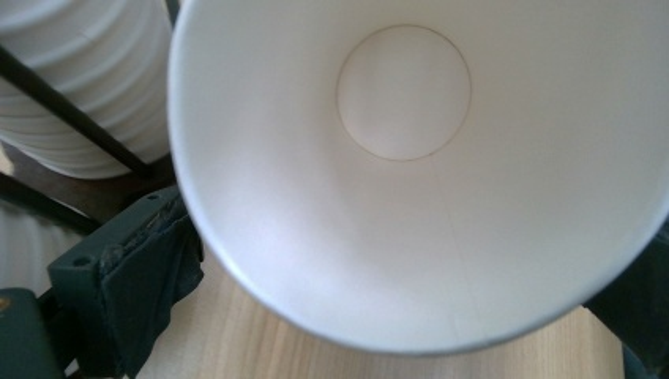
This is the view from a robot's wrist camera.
what depth is the spot at pixel (426, 360) at
Answer in a sentence.
Answer:
The spot at pixel (426, 360) has a depth from the camera of 18cm.
is the spot at pixel (78, 318) more distant from the lens than the spot at pixel (112, 78)
True or false?
Answer:
False.
closer to camera: the spot at pixel (19, 275) or the spot at pixel (18, 133)? Answer in a sentence.
Answer:
Looking at the spot at pixel (19, 275) and the spot at pixel (18, 133), what sits nearer the lens is the spot at pixel (19, 275).
Depth of the spot at pixel (100, 120) from the viewer? Answer in a sentence.
Answer:
The depth of the spot at pixel (100, 120) is 13cm.
What depth does the camera see the spot at pixel (32, 122) at? Answer in a sentence.
Answer:
The picture puts the spot at pixel (32, 122) at a depth of 12cm.
Estimate, in the real 3D scene, the distance from the spot at pixel (19, 275) to the spot at pixel (32, 122). Answer in a sentence.
Answer:
As the crow flies, the spot at pixel (19, 275) to the spot at pixel (32, 122) is 6cm.
Now find how far the spot at pixel (426, 360) is from the spot at pixel (100, 120). Answer in a sentence.
Answer:
The direct distance between the spot at pixel (100, 120) and the spot at pixel (426, 360) works out to 19cm.
